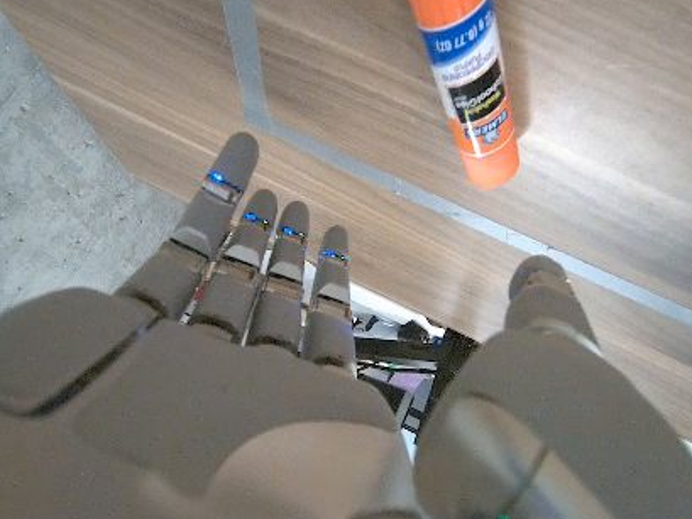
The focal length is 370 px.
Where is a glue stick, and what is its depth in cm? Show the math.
Pixel: (466, 63)
Edge pixels: (432, 72), (502, 59)
Size in pixels = √((502 − 432)² + (72 − 59)²) = 71 px
Real size ≈ 2.6 cm
Depth = focal length × real size / size in pixels = 370 × 2.6 / 71 = 13.5 cm
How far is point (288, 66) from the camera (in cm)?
21.6
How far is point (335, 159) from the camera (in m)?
0.276
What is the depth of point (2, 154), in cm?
34.9
